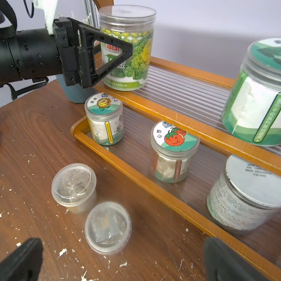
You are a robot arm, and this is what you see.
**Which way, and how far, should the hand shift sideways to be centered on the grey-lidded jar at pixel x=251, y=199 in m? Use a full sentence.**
The lateral shift required before the jaws line up with the grey-lidded jar at pixel x=251, y=199 is 0.167 m right.

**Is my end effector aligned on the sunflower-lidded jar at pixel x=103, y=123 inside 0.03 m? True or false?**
false

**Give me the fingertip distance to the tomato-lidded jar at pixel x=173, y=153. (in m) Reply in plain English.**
Straight-line range from the fingertips to the tomato-lidded jar at pixel x=173, y=153: 0.230 m.

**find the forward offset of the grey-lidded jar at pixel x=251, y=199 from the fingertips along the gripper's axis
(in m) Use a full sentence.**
To be level with the grey-lidded jar at pixel x=251, y=199, the gripper must still advance 0.108 m.

